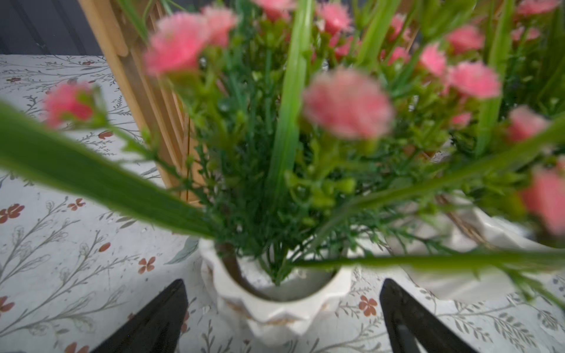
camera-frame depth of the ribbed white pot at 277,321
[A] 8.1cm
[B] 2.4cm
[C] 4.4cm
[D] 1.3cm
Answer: A
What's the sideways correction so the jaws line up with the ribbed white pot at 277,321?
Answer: Left by 0.2cm.
